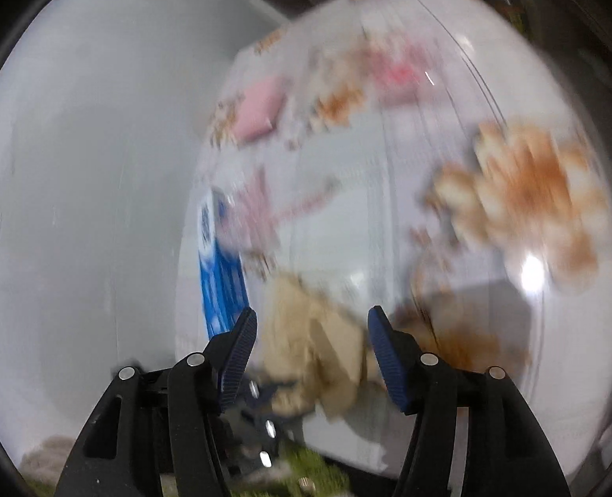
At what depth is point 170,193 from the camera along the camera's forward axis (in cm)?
42.2

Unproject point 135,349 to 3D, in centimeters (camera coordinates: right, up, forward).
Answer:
(-31.2, -18.1, 33.2)

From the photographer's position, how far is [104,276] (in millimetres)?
308

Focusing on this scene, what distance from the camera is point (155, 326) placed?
14.78 inches

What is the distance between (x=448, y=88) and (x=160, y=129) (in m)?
0.51

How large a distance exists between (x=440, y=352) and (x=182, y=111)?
608mm

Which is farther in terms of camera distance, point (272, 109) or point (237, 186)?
point (237, 186)

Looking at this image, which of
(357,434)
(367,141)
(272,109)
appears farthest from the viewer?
(272,109)

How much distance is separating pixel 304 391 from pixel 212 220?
22.0cm

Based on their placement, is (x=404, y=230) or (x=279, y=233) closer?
(x=404, y=230)

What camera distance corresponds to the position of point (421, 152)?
16.0 centimetres

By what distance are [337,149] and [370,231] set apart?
9.2cm

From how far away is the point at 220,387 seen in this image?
6.6cm

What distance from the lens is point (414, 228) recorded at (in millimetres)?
157

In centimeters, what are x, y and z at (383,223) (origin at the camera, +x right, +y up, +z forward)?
(5.7, 1.9, 17.4)

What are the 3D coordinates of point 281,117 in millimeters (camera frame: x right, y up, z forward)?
(-33, 175, 289)

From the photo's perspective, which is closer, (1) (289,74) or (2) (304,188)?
(2) (304,188)

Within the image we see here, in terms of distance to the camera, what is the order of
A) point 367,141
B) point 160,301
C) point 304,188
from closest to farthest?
point 367,141 < point 304,188 < point 160,301

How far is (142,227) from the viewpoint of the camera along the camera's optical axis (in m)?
0.38

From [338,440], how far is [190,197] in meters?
0.45

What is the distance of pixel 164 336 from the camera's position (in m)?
0.39

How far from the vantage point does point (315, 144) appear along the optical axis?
0.24 meters

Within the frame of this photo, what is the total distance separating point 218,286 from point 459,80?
30.6cm
